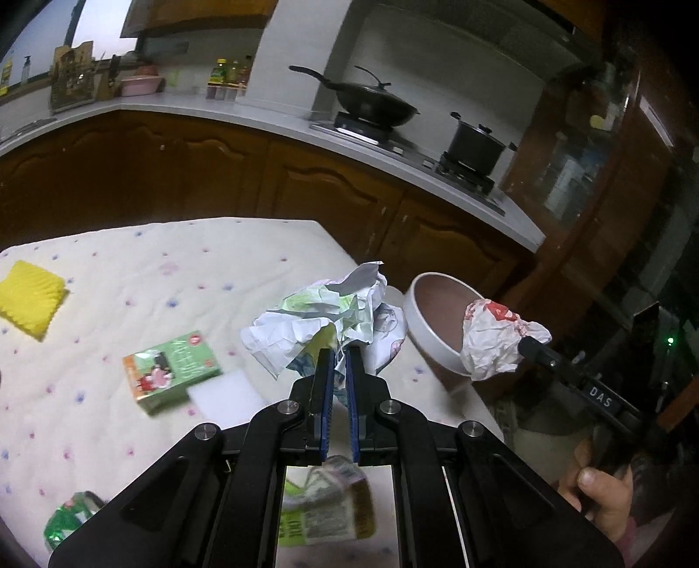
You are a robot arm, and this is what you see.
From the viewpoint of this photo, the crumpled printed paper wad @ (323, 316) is 13.5 centimetres away.
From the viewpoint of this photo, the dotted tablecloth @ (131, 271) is 28.1 centimetres away.
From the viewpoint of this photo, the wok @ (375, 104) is 78.7 centimetres away.
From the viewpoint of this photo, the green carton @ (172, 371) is 19.2 centimetres away.
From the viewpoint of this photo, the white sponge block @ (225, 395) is 20.3 centimetres away.
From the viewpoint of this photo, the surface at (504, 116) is 89.7 centimetres away.
